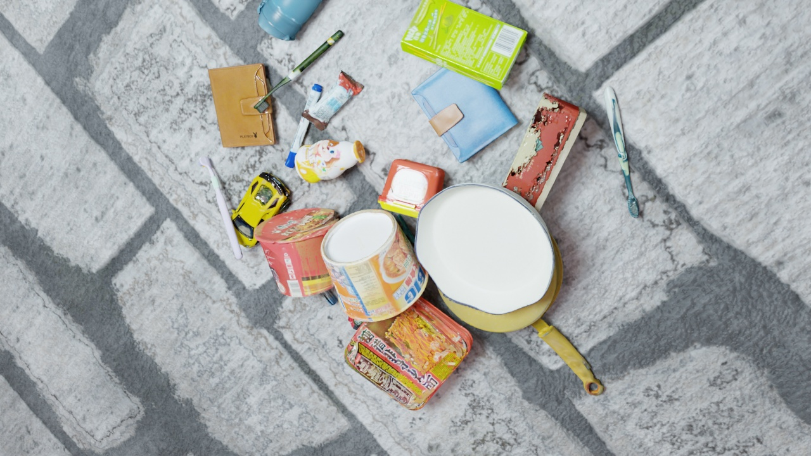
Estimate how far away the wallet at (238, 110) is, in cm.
96.0
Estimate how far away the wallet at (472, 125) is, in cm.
85.1
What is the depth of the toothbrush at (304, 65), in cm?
90.8
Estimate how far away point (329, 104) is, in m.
0.898
